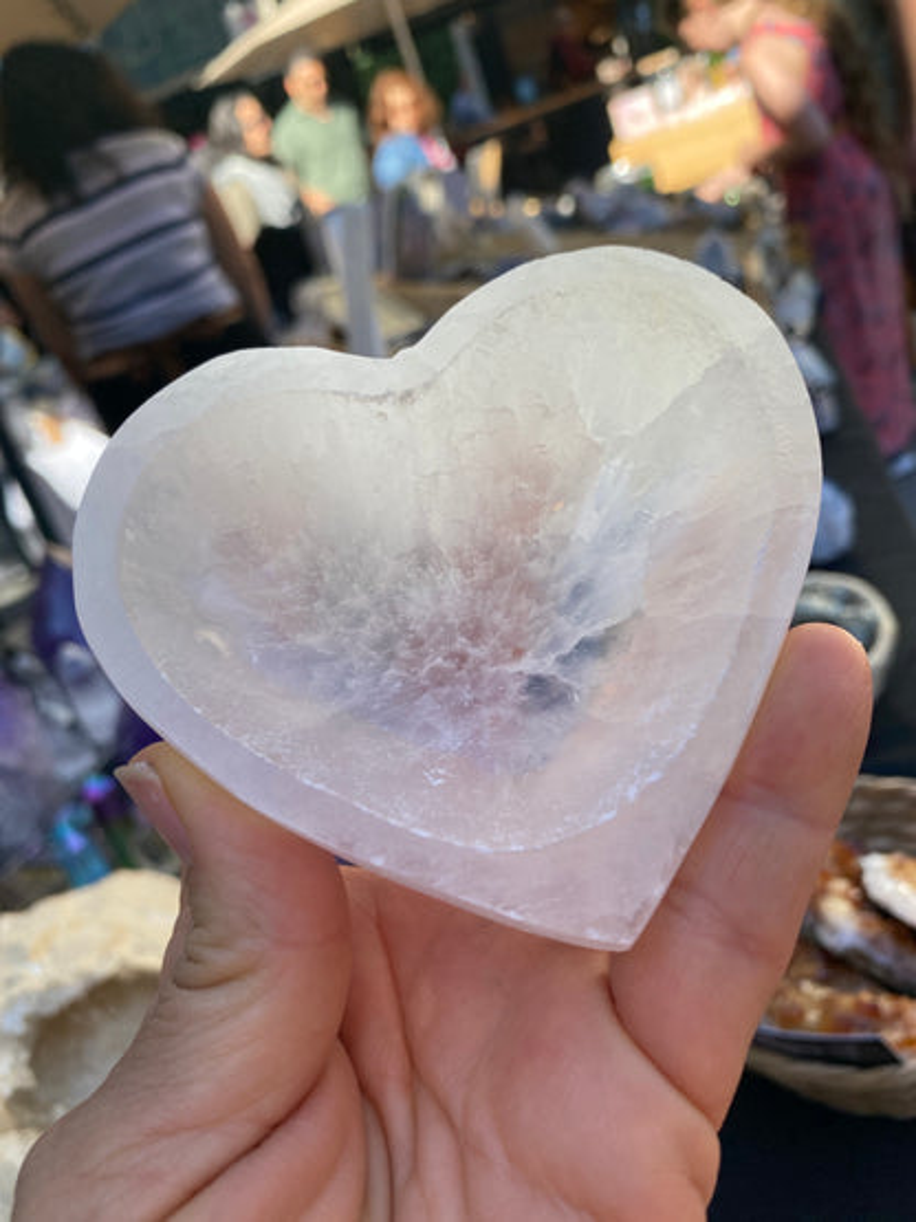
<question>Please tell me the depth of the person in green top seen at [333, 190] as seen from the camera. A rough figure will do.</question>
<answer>roughly 484 cm</answer>
